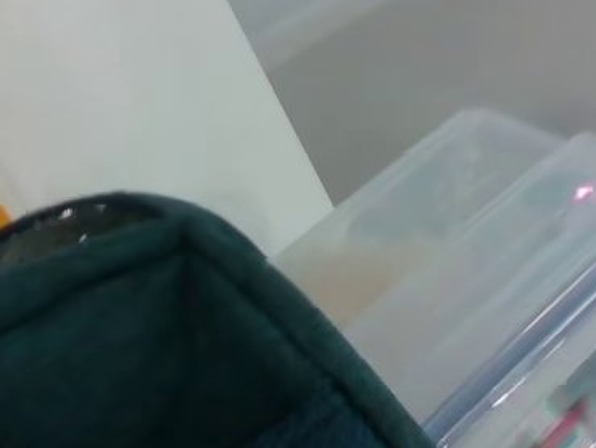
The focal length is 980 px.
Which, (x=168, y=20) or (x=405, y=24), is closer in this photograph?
(x=168, y=20)

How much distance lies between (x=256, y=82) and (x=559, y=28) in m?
0.686

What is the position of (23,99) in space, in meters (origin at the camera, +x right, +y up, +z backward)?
(-0.146, 0.067, -0.518)

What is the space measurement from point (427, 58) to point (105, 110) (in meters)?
0.913

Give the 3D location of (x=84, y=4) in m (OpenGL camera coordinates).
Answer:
(-0.136, 0.140, -0.622)

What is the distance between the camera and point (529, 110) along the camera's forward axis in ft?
4.686

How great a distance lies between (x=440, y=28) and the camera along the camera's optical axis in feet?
4.644

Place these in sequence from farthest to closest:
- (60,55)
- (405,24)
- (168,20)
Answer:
(405,24)
(168,20)
(60,55)

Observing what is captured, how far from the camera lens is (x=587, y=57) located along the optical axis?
1.386m

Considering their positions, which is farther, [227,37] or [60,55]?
[227,37]

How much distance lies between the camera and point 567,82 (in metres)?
1.403

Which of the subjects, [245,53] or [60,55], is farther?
[245,53]

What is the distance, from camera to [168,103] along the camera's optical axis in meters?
0.669

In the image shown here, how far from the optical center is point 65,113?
550 millimetres

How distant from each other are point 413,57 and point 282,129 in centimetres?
64.4

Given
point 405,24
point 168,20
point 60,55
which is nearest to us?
point 60,55

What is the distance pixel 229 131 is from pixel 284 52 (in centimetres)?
71.9

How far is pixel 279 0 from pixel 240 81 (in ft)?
1.306

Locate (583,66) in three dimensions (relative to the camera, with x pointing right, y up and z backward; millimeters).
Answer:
(394, 217, -1390)

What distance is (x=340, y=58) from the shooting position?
57.68 inches

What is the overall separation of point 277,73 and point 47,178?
1.012m

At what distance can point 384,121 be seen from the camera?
58.34 inches

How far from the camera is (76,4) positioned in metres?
0.613
